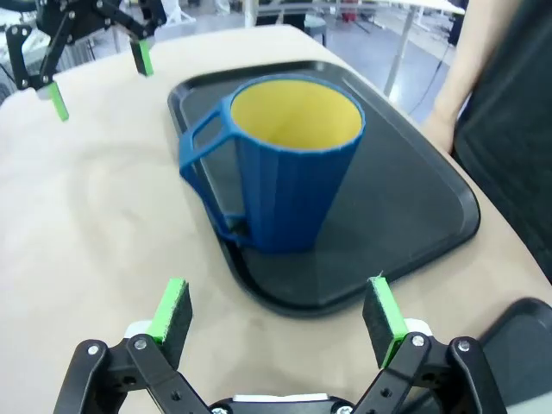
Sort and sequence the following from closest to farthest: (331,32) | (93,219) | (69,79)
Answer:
1. (93,219)
2. (69,79)
3. (331,32)

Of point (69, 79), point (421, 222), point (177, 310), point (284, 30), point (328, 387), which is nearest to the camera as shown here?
point (177, 310)

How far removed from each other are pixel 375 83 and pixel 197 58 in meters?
2.088

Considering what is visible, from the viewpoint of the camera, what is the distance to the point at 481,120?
33.8 cm

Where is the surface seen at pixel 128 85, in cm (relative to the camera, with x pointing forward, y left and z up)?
(39.3, 21.6, 18.8)

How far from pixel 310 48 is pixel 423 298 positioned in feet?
1.478

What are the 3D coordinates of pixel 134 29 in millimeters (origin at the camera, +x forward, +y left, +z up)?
(223, 126, 164)

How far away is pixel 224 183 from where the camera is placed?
0.288 metres

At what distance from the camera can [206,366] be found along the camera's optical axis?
19.3cm

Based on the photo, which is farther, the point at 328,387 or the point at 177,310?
the point at 328,387

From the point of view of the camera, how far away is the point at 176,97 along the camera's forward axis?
0.357 m

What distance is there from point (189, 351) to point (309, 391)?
8.7 cm

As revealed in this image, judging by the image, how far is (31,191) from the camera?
0.268 metres

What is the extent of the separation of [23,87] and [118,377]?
0.234 metres

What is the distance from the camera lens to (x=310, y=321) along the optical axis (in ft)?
0.716

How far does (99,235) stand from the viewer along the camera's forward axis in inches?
9.67

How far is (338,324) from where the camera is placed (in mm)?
219

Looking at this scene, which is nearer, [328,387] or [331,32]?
[328,387]

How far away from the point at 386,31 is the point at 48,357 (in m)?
3.912

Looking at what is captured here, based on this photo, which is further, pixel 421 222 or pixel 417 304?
pixel 421 222

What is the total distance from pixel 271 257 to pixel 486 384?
19.3 centimetres

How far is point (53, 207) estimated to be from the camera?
25.8 centimetres

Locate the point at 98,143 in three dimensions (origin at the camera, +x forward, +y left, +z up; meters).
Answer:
(0.316, 0.207, 0.082)
